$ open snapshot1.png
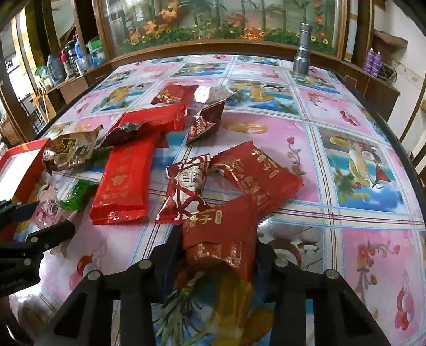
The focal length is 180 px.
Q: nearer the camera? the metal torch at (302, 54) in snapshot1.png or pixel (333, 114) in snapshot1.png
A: pixel (333, 114) in snapshot1.png
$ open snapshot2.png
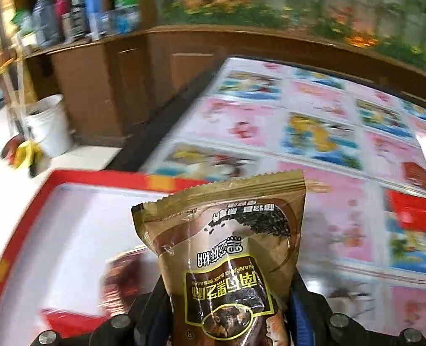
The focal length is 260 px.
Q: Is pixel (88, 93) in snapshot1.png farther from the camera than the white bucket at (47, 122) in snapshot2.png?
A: no
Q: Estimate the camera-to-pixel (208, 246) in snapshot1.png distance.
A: approx. 0.087 metres
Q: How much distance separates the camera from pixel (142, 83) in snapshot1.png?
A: approx. 0.368 metres
